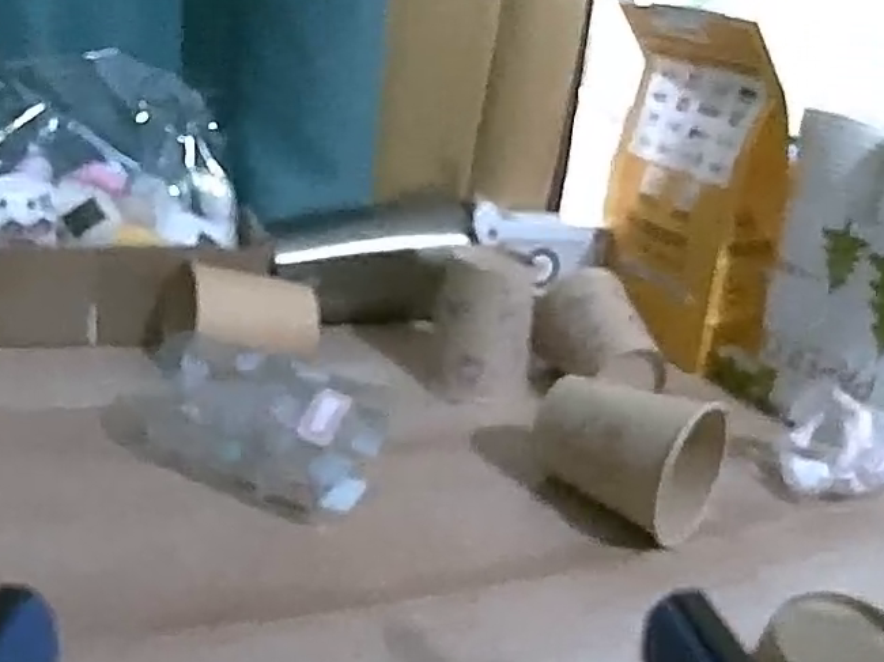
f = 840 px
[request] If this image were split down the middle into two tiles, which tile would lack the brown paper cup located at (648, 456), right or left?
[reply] Left.
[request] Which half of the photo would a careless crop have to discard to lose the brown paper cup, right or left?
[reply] Right.
